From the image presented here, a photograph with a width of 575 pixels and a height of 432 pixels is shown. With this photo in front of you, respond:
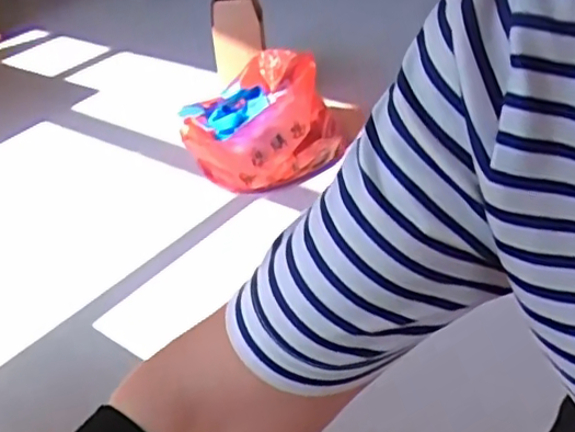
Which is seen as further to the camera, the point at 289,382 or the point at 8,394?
the point at 8,394

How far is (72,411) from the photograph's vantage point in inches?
49.58

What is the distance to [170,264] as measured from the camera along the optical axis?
1.455 m

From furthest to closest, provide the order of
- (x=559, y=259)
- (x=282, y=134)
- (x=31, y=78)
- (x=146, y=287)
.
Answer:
(x=31, y=78), (x=282, y=134), (x=146, y=287), (x=559, y=259)

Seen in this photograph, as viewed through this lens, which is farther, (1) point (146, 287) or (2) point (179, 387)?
(1) point (146, 287)

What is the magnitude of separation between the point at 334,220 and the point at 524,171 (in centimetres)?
7.2

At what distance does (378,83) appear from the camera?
2.700 meters

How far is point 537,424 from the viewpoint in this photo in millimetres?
486

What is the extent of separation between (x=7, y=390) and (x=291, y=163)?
0.789 m

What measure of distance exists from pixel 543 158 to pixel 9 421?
47.90 inches

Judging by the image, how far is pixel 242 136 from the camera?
1.538 m

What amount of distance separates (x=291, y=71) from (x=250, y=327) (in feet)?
4.755

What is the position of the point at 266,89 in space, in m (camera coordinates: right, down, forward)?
(-0.055, -0.329, 1.743)

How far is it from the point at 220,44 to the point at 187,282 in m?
0.598

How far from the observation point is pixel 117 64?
2.259 meters

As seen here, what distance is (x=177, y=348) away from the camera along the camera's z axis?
11.93 inches

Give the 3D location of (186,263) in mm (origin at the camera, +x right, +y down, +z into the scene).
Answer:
(-227, 107, 1497)

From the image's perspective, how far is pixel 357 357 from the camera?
267 mm

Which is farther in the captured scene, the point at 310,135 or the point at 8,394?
the point at 310,135

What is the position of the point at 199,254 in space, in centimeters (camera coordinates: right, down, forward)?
(-20.1, 8.9, 152.5)

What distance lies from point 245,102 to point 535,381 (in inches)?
53.32

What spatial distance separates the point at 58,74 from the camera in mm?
2329

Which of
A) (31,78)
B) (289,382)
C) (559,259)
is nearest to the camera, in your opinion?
(559,259)
